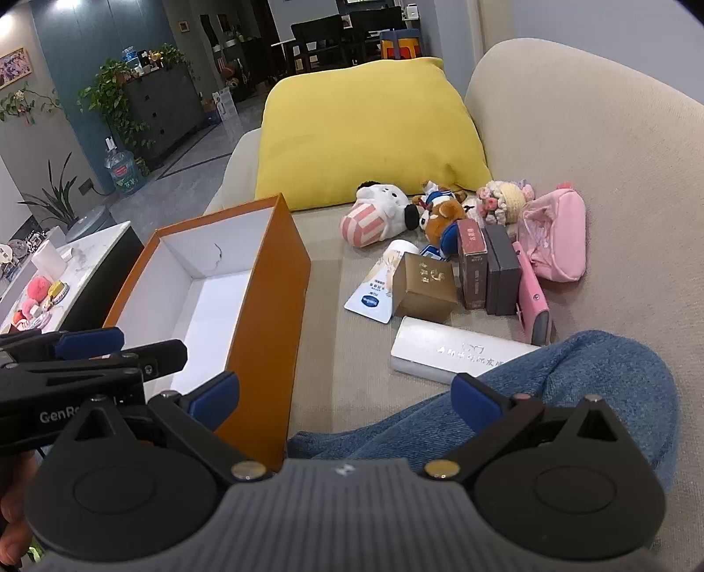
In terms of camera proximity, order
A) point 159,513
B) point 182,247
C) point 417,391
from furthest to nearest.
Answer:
point 182,247 → point 417,391 → point 159,513

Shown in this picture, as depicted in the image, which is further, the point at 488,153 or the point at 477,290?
the point at 488,153

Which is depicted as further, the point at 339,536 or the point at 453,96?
the point at 453,96

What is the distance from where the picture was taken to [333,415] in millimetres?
303

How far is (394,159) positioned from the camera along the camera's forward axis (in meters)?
0.495

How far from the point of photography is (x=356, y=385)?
0.319 metres

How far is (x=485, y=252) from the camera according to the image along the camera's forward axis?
0.302 meters

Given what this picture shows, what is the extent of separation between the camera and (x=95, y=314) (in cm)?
46.2

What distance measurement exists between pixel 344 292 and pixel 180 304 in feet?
0.831

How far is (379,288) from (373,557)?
14.02 inches

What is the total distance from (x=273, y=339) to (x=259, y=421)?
8.3cm

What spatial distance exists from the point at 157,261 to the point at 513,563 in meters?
0.486

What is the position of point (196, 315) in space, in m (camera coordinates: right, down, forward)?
(-0.235, 0.019, 0.436)

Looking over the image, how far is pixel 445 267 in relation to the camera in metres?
0.341

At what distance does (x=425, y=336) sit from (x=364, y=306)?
0.095m

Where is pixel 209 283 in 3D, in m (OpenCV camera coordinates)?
(-0.226, -0.028, 0.464)

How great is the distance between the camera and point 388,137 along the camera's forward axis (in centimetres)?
49.5

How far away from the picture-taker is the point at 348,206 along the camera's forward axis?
21.16 inches

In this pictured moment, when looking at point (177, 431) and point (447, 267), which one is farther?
point (447, 267)

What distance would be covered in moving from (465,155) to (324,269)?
28.3cm

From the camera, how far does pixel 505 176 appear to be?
421 mm

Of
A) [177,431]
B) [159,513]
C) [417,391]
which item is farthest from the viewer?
[417,391]

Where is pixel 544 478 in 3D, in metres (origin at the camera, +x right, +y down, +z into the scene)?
(0.037, 0.035, 0.049)
